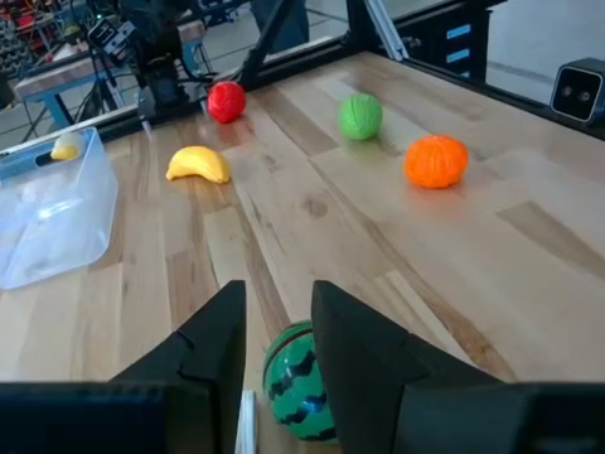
Prompt: Are my fingertips within 0.2 metres of the small yellow fruit at (197, 162)? Write 1 for yes and 0 for no.
Response: 0

